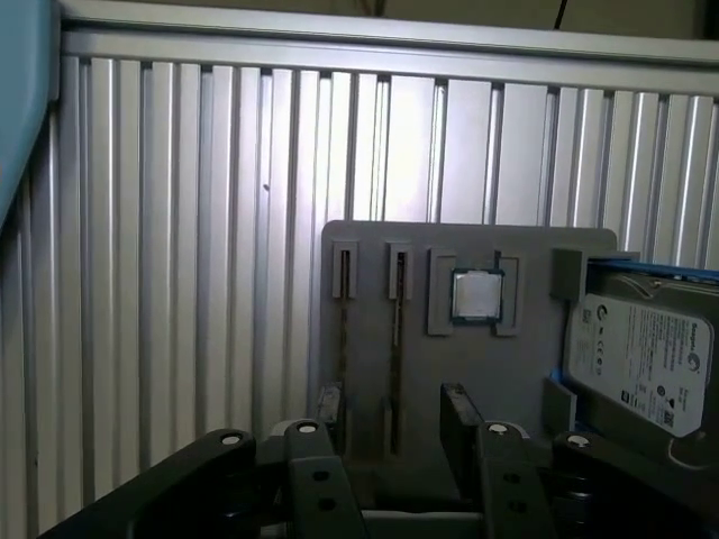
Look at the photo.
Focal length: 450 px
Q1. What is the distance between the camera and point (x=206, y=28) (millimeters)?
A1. 290 millimeters

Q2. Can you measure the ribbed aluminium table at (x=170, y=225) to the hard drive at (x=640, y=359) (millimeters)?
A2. 298 millimeters

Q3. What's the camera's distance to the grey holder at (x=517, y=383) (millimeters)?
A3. 314 millimeters

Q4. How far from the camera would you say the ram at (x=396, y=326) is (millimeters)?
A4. 302 millimeters

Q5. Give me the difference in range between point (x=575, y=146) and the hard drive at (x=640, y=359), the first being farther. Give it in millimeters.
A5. 76 millimeters

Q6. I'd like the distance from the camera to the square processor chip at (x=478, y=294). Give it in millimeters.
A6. 296 millimeters

